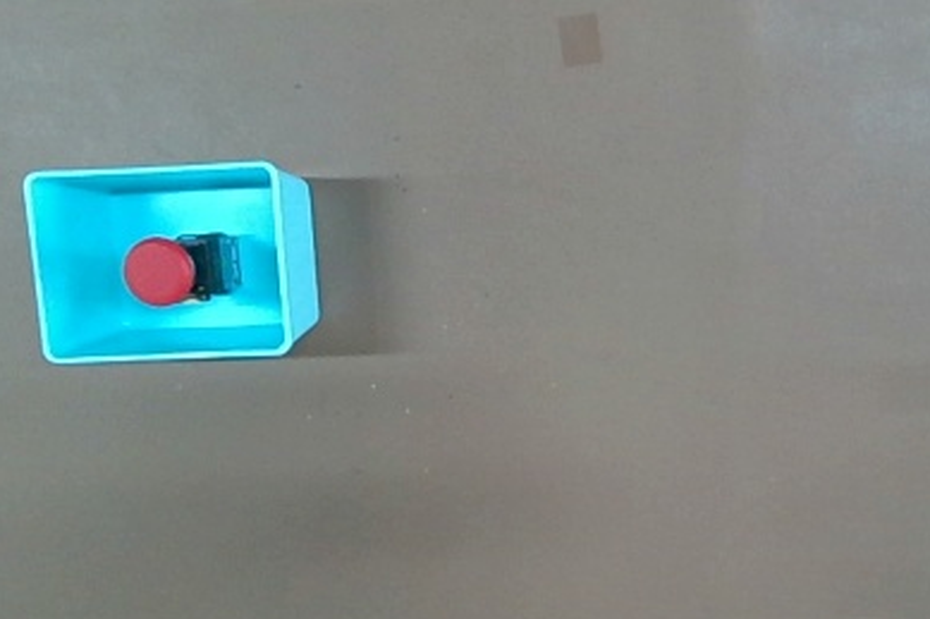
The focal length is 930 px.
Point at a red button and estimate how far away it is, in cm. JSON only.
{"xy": [156, 268], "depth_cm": 50.7}
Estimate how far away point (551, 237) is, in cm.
57.8
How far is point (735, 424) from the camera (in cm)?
59.0
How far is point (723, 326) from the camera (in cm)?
58.2
